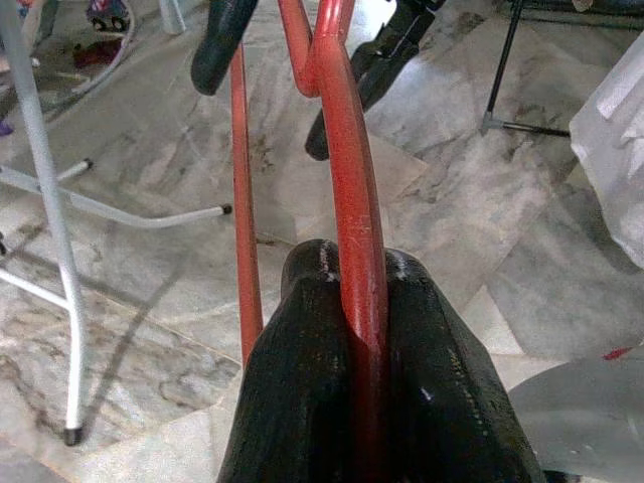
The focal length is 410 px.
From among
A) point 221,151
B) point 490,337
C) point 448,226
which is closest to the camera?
point 490,337

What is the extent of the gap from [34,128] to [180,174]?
567 mm

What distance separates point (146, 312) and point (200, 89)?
84.9 centimetres

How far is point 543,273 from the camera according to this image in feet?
3.080

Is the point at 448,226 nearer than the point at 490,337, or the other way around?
the point at 490,337

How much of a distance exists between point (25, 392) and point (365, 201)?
1024 millimetres

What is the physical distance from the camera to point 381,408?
0.062 metres

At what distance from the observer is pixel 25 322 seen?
36.15 inches

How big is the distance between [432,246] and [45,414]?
89.6 cm

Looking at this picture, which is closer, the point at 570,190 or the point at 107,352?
the point at 107,352

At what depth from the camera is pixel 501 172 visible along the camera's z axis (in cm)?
112.7

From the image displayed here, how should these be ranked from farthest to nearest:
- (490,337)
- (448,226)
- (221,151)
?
(221,151), (448,226), (490,337)

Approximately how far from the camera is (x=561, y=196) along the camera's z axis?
1070 mm

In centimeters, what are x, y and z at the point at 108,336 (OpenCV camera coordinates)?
(-47.4, 20.7, 88.9)

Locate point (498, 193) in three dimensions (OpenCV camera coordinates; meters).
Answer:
(0.463, -0.128, 1.083)

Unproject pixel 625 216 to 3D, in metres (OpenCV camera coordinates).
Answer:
(0.637, -0.053, 0.858)

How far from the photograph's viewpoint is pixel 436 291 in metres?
0.072

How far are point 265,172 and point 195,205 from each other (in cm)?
21.3

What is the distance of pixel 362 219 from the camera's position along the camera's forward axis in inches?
2.72

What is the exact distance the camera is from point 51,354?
0.871 meters

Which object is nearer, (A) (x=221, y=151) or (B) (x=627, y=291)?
(B) (x=627, y=291)

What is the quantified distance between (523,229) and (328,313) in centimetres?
107.1

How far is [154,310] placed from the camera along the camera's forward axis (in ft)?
3.016
